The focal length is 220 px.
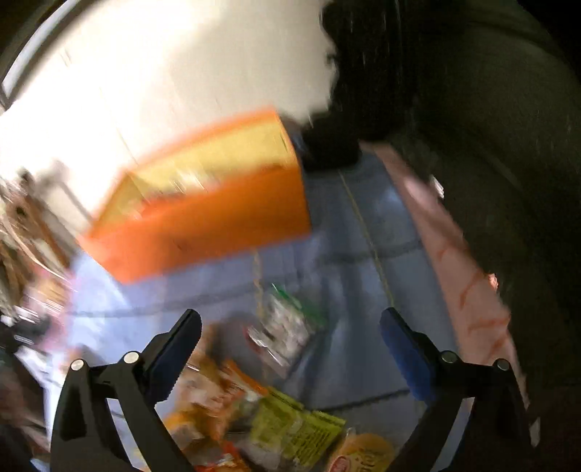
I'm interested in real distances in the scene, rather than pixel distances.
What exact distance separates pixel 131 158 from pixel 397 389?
65.2cm

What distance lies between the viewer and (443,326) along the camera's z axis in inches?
7.33

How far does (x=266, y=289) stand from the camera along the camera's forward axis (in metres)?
0.262

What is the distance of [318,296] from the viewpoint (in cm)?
24.0

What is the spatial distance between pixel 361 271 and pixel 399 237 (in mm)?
74

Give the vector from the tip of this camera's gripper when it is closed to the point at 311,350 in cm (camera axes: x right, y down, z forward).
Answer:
(1.9, 6.9, 7.5)

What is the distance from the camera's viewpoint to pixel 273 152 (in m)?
0.414

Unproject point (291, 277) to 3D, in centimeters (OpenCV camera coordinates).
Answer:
(0.0, 3.9, 26.5)

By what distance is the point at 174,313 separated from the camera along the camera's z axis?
0.878 feet

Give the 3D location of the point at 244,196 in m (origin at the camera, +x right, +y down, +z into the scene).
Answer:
(-0.054, -0.056, 0.250)

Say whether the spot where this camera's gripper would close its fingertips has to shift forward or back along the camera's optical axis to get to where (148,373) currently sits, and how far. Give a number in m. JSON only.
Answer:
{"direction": "back", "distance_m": 0.071}

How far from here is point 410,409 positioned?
14.5cm

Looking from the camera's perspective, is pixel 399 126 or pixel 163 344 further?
pixel 399 126

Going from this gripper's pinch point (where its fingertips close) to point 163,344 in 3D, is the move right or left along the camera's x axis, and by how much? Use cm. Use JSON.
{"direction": "left", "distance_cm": 5.3}

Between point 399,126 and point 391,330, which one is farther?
point 399,126

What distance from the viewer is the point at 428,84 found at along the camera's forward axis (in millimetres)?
223

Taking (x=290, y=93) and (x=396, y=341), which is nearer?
(x=396, y=341)

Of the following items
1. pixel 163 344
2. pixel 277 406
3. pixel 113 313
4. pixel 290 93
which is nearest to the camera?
pixel 163 344

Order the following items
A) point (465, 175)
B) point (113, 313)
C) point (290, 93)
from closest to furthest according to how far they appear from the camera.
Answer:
point (465, 175)
point (113, 313)
point (290, 93)

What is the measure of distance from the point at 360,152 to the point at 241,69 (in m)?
0.279

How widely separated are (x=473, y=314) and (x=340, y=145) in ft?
1.087

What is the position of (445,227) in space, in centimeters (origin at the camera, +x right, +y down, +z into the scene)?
(21.8, -2.5, 26.1)

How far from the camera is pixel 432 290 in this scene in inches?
8.46

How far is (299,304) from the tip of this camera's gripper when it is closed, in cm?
11.4

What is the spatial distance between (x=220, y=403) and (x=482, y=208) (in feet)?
1.087

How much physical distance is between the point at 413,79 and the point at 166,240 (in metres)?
0.457

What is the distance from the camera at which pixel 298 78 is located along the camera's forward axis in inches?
13.33
